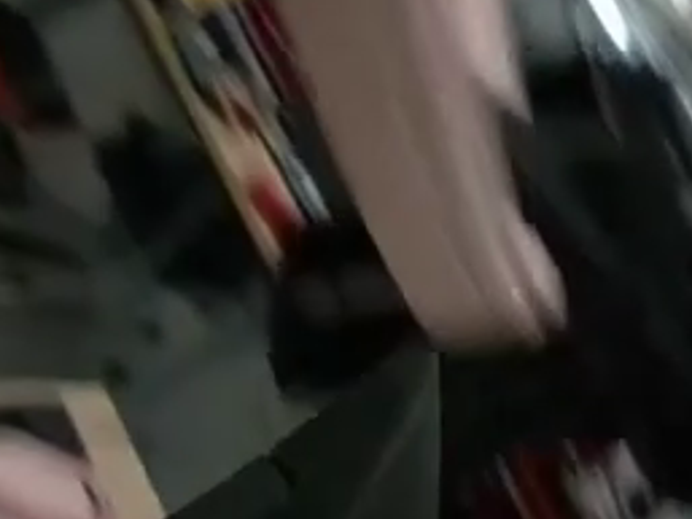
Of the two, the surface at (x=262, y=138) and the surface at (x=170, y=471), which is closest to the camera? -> The surface at (x=262, y=138)
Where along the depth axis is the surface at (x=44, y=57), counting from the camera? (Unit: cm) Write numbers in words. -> Two hundred sixty-eight centimetres
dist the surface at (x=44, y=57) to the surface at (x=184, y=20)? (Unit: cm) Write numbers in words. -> Seventy-four centimetres
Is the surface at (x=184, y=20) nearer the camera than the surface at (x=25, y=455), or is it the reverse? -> The surface at (x=25, y=455)
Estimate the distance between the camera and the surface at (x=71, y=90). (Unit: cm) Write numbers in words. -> Two hundred eighty-two centimetres
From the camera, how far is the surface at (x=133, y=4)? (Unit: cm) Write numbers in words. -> Two hundred sixteen centimetres
